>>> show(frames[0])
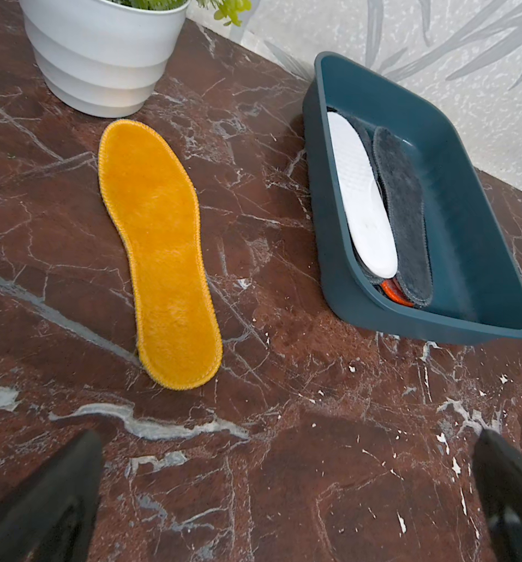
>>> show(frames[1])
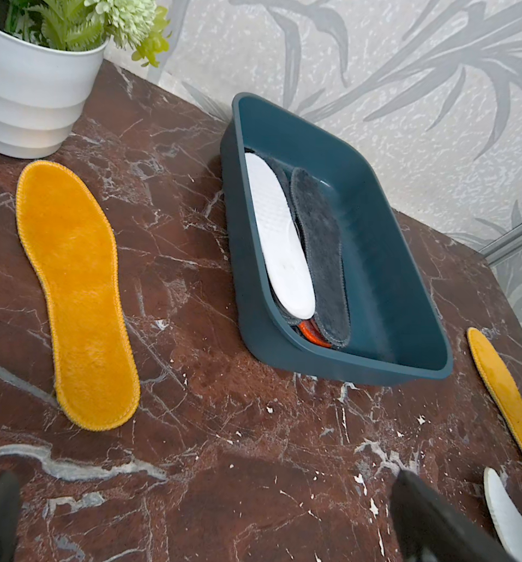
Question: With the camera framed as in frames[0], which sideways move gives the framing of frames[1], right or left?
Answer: Right

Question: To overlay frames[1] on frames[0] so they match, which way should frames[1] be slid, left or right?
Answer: Right

